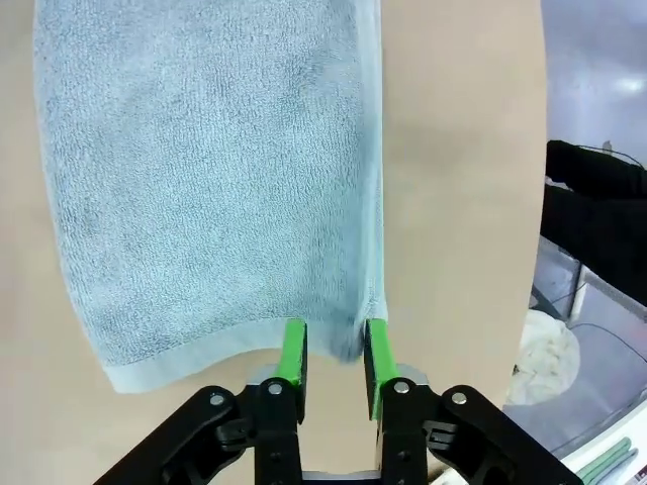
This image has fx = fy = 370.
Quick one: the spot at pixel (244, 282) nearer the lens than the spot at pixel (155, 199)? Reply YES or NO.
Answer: NO
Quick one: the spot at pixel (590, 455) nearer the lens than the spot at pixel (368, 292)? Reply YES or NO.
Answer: NO
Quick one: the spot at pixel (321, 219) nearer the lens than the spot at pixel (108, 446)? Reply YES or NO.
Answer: YES
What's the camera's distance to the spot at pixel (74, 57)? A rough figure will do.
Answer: 12 cm
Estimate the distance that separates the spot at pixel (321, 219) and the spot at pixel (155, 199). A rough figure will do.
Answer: 8 cm
